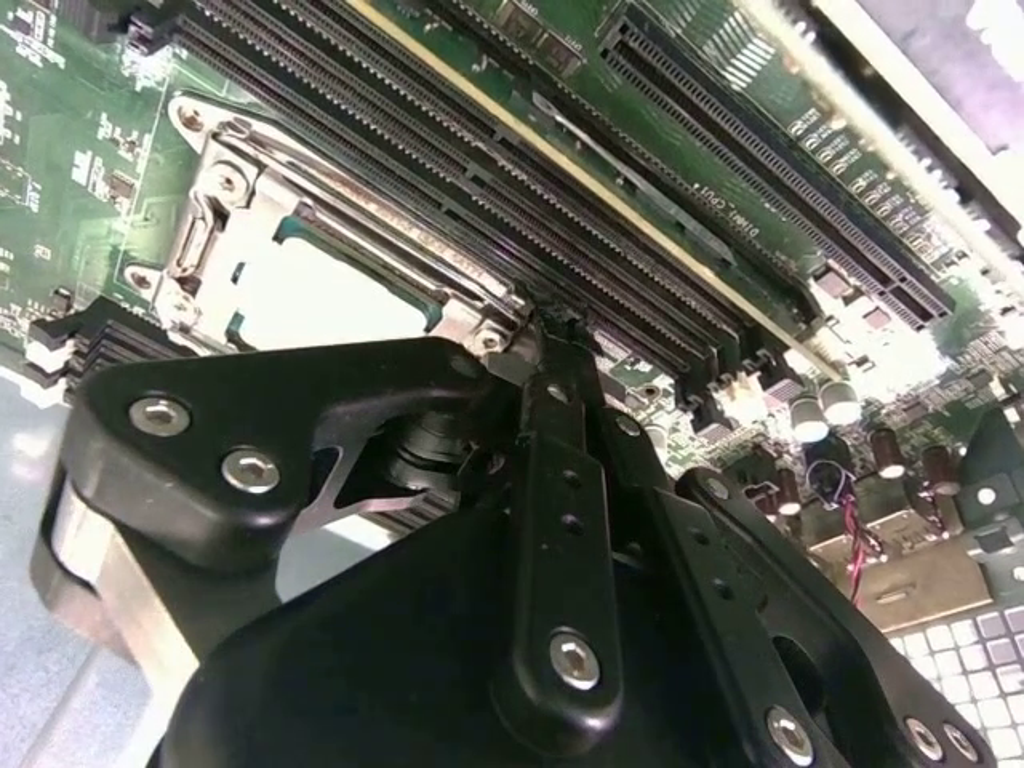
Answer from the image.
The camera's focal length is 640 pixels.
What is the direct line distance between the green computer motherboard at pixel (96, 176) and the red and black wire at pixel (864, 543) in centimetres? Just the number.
22.0

